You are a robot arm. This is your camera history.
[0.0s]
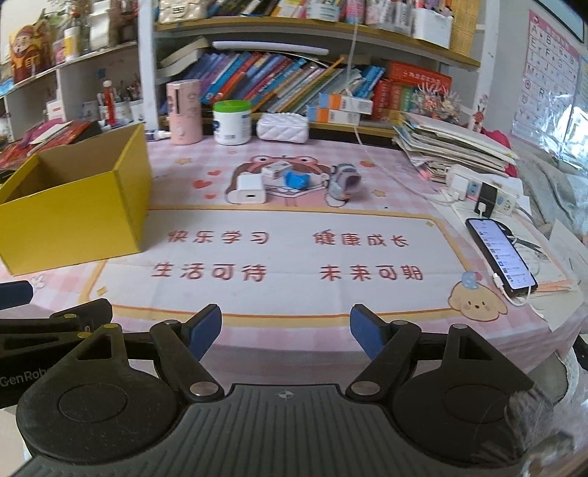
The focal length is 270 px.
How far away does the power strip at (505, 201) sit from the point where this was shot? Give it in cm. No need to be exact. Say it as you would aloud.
Forty-four centimetres.

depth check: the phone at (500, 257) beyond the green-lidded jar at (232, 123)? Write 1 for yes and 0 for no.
0

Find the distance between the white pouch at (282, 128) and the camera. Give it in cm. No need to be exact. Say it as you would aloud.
Sixty-three centimetres.

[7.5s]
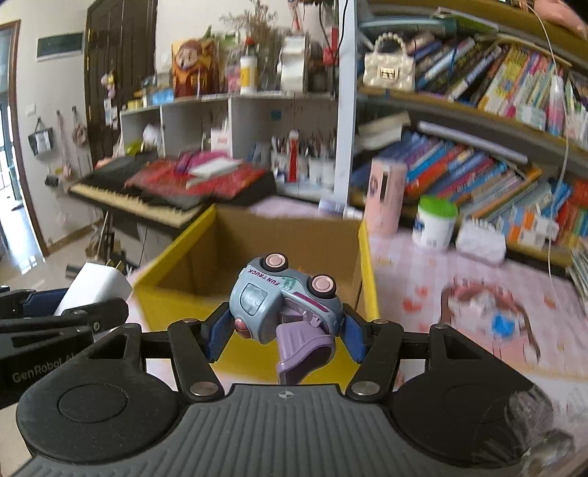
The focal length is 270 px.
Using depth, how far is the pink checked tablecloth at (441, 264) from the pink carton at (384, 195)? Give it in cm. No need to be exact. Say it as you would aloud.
Twenty centimetres.

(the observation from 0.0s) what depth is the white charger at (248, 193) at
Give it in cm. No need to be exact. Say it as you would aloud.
Forty-two centimetres.

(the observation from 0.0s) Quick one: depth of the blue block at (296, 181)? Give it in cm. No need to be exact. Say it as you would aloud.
Forty-seven centimetres.

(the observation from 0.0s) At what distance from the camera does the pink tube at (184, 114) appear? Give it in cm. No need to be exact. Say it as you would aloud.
Fifty-nine centimetres.

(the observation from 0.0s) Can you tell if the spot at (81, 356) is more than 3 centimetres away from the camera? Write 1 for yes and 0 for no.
1

